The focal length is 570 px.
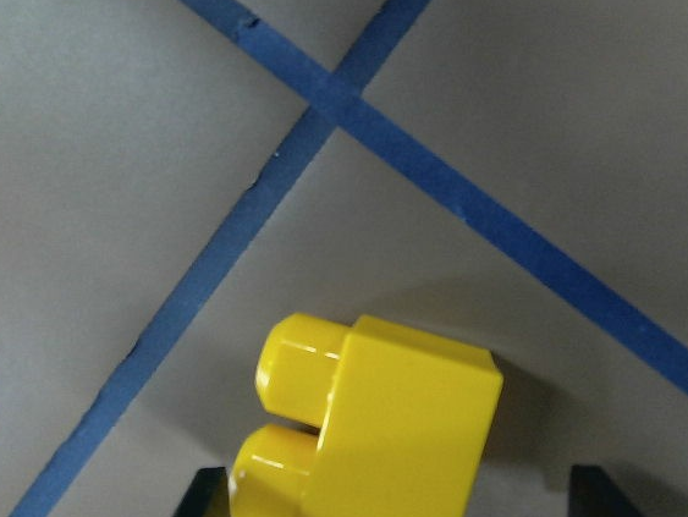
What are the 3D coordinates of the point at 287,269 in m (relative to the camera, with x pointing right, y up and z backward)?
(-0.016, -0.003, -0.165)

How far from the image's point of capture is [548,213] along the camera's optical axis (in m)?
0.155

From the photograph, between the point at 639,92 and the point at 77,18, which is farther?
the point at 77,18

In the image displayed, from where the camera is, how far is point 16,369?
6.99 inches

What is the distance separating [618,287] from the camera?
15.3 cm

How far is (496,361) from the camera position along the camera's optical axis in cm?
15.8

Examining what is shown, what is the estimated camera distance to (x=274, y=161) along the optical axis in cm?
16.4

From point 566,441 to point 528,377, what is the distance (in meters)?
0.021

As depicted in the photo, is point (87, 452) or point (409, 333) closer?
point (409, 333)

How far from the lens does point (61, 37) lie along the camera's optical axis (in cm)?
17.1

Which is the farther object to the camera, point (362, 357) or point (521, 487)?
point (521, 487)

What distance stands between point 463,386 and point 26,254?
5.37 inches

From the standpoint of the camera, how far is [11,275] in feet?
0.579

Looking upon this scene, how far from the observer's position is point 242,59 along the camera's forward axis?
0.165m

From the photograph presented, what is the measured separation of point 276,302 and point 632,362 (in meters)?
0.101

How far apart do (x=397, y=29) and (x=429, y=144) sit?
3.3cm

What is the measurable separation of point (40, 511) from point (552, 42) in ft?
0.679

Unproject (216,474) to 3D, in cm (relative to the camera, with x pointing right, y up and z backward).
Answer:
(-3.2, -5.4, -14.1)

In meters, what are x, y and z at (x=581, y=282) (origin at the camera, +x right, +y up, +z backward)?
(0.065, -0.007, -0.154)

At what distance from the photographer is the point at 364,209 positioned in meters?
0.161

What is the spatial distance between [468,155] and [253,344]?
0.082m
